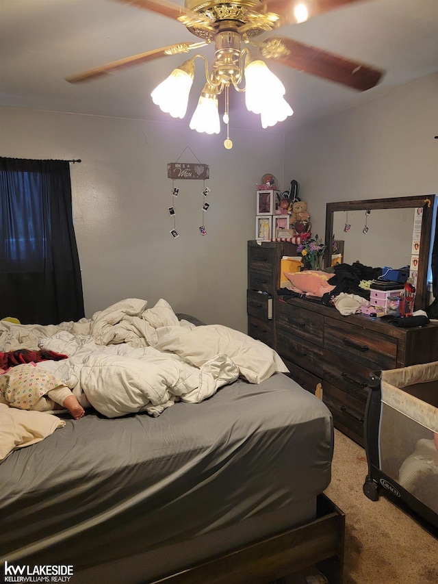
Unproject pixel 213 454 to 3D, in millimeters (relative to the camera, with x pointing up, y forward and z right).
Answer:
(-632, 1478, -23)

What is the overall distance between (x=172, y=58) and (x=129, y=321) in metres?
1.67

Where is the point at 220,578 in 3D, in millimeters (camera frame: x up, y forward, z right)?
(-1106, 1468, 7)

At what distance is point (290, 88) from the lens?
2662mm

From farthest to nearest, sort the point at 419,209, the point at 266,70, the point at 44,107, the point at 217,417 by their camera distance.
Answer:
the point at 44,107 > the point at 419,209 > the point at 217,417 > the point at 266,70

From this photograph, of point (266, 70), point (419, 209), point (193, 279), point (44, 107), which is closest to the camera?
point (266, 70)

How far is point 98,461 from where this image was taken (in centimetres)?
135

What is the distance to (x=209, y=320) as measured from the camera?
410cm

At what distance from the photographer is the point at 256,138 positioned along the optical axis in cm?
399

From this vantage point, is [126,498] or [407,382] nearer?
[126,498]

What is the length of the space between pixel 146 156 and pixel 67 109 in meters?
0.75

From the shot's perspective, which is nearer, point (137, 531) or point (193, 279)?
point (137, 531)

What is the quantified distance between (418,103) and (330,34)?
106 centimetres

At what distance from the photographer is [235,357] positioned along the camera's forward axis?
2.02 metres

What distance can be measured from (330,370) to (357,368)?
279 mm

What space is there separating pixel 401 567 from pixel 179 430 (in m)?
1.21

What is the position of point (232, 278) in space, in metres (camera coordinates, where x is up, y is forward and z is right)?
(0.14, 4.11, 0.14)

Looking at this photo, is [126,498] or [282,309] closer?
[126,498]

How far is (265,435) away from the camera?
1.56 metres

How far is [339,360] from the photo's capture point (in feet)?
9.07

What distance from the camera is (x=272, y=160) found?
13.4 feet

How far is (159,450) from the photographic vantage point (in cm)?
143

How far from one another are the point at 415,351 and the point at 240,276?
2.14m
